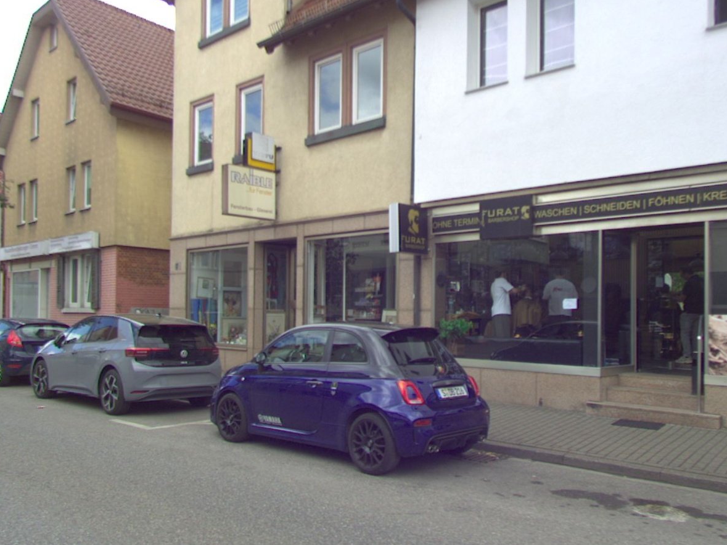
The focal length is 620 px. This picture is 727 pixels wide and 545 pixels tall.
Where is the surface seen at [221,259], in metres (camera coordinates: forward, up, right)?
(17.20, 0.35, -3.95)

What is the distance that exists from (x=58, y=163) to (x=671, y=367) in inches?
788

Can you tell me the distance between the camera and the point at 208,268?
53.7 ft

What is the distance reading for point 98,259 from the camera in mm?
19140

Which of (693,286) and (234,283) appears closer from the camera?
(693,286)

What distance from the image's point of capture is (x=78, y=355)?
33.6ft

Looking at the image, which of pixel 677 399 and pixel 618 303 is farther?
pixel 618 303

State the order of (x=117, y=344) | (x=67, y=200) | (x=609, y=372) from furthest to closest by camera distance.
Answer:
(x=67, y=200) > (x=117, y=344) > (x=609, y=372)

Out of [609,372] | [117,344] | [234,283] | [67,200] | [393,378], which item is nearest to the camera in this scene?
[393,378]

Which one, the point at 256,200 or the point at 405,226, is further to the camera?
the point at 256,200

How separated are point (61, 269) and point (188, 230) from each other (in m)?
7.54

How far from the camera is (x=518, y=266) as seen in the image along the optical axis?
1303cm

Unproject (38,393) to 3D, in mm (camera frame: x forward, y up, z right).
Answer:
(11332, -2161, -5962)

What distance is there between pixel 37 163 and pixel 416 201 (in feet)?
57.8

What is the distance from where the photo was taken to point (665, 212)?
26.7 ft

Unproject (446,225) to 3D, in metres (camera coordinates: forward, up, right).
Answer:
(10.39, 0.77, 1.40)

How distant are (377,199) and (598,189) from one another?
4.22 meters

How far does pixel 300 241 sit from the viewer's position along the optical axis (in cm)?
1410

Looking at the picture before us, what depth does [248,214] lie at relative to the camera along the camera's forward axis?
42.3 feet

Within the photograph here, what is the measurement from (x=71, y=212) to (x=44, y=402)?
11307 mm

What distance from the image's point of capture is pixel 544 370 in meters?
9.19

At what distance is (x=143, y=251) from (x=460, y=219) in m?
12.4

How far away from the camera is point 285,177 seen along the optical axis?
531 inches
